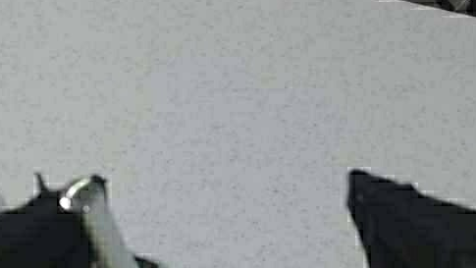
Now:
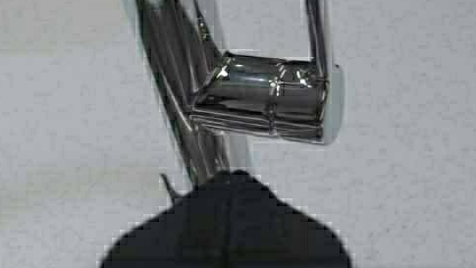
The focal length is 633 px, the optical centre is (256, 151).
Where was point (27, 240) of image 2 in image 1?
out of view
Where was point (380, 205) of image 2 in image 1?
out of view
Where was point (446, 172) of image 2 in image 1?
[285, 262]
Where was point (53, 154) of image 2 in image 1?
out of view
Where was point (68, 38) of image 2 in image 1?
out of view
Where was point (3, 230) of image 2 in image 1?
out of view
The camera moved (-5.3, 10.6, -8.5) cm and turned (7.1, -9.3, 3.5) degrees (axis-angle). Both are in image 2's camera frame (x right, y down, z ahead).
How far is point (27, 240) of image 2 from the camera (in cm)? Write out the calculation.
In image 1: out of view, so can't triangulate
Depth by eye ≈ 51.5 cm
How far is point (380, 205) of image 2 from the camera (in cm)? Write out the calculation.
In image 1: out of view, so can't triangulate
Depth by eye ≈ 47.3 cm
